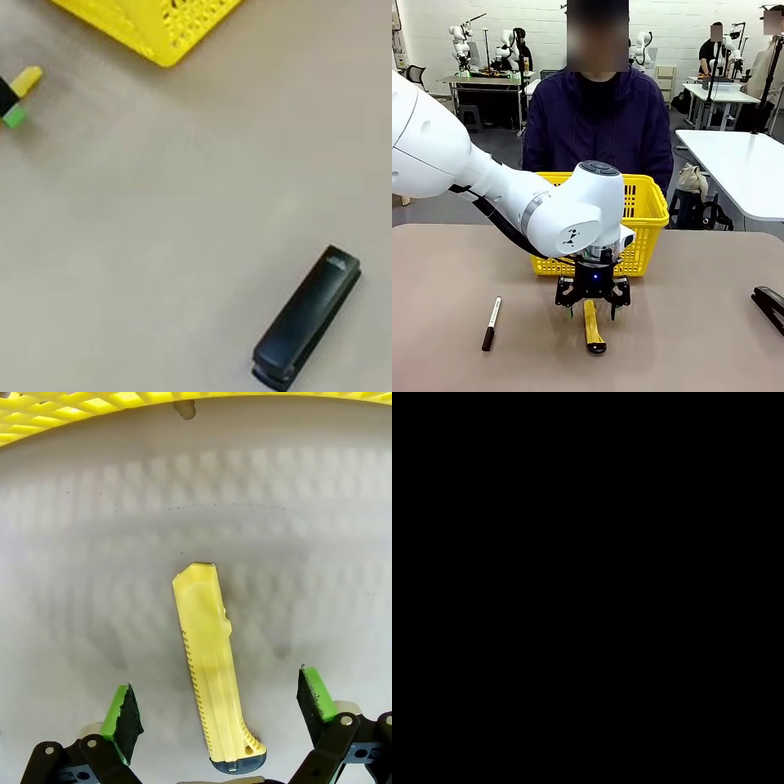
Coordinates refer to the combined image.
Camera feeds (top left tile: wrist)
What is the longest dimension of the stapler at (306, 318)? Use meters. Roughly 0.119 m
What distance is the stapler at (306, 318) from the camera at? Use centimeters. Roughly 43.8 cm
